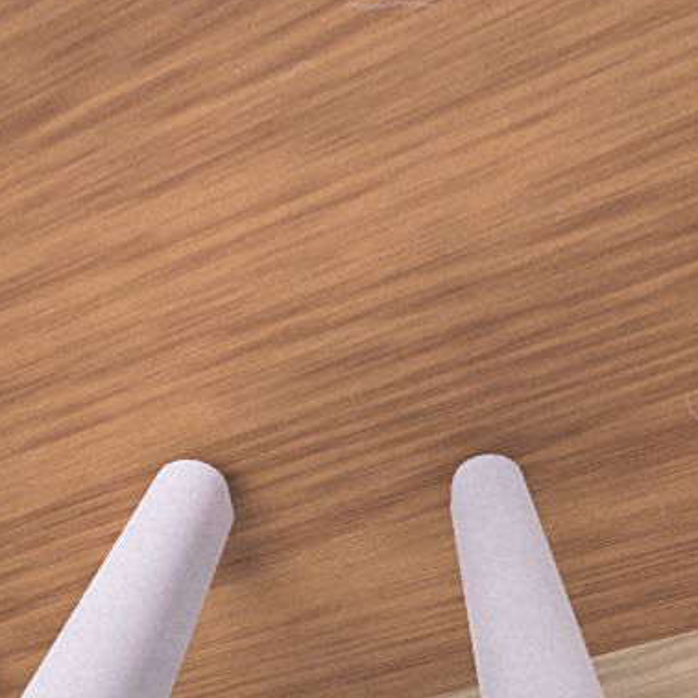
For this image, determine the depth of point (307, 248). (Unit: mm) Maybe 86 millimeters.
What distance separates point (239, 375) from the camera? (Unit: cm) I'd estimate 9.7 centimeters.
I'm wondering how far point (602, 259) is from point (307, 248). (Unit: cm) Close to 5.0 centimeters.
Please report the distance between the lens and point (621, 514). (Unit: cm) It's 10.3 centimeters away.
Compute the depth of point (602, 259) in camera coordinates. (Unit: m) It's 0.082 meters away.
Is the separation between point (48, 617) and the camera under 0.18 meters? yes
